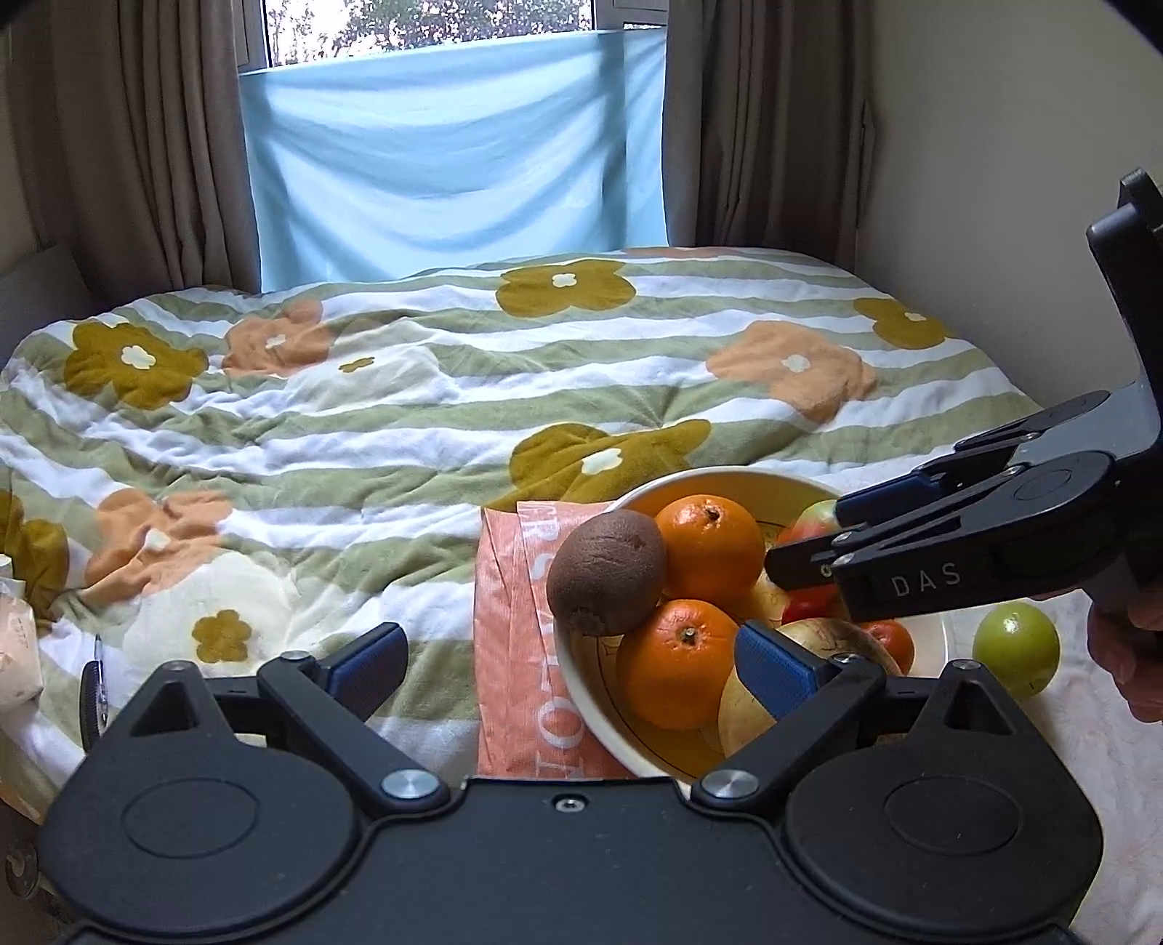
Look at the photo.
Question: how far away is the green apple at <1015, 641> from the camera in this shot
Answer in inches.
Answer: 7.8 inches or so.

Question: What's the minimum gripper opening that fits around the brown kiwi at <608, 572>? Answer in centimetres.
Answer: I'd say 5.0 centimetres.

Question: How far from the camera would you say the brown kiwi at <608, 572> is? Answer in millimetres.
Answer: The depth is 223 millimetres.

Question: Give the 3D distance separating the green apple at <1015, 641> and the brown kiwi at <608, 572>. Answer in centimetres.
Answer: Straight line: 21.4 centimetres.

